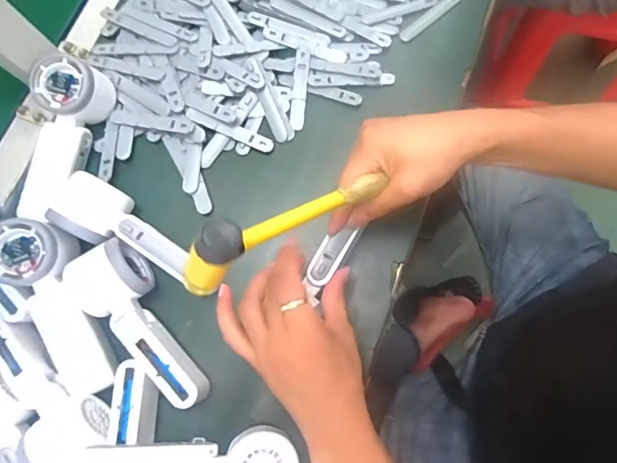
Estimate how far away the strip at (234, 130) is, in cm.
47.3
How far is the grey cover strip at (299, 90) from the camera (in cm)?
49.4
